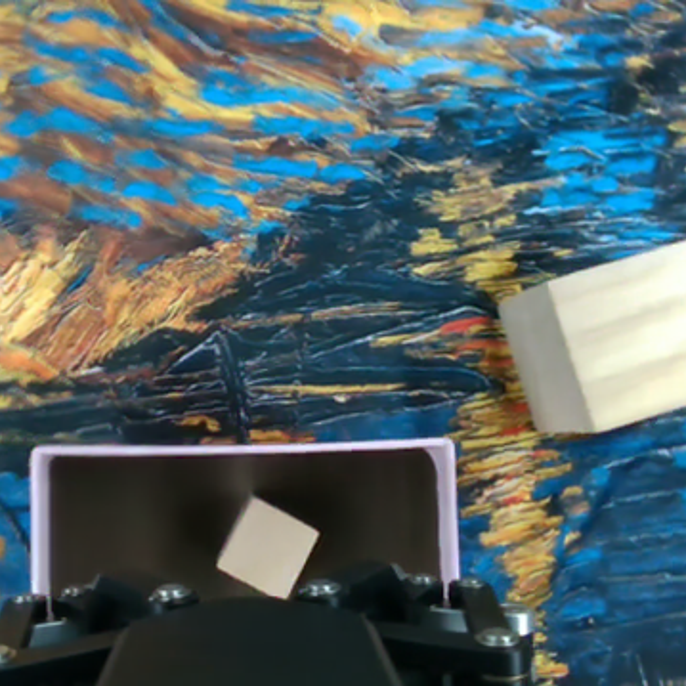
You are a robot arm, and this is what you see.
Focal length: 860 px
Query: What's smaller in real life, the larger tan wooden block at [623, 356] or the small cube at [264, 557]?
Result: the small cube
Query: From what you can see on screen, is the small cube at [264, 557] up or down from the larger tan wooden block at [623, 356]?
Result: down
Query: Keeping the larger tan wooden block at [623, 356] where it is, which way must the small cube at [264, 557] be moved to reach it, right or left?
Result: right
